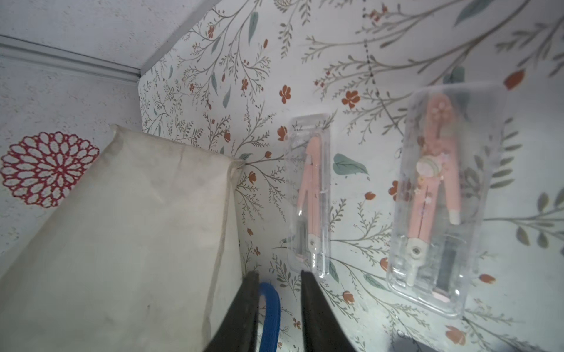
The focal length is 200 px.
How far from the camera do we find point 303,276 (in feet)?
0.30

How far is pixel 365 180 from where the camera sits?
0.559 feet

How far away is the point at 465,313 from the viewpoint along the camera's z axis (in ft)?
0.45

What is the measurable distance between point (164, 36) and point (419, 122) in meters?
0.50

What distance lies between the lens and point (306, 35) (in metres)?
0.19

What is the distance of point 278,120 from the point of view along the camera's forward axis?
0.23 meters

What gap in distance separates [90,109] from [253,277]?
0.66 metres

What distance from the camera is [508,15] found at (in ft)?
0.36

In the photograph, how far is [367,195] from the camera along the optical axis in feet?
0.56

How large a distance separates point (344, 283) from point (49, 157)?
0.67 meters

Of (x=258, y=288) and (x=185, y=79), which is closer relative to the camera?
(x=258, y=288)

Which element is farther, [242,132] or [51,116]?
[51,116]

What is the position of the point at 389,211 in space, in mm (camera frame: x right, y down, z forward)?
(90, 29, 161)

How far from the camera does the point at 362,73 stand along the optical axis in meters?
0.16

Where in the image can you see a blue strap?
[270,310]

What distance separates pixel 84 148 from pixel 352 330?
2.219ft

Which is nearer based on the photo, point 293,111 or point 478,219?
point 478,219

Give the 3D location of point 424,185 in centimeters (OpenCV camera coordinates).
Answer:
(10.5, 0.8, 14.3)
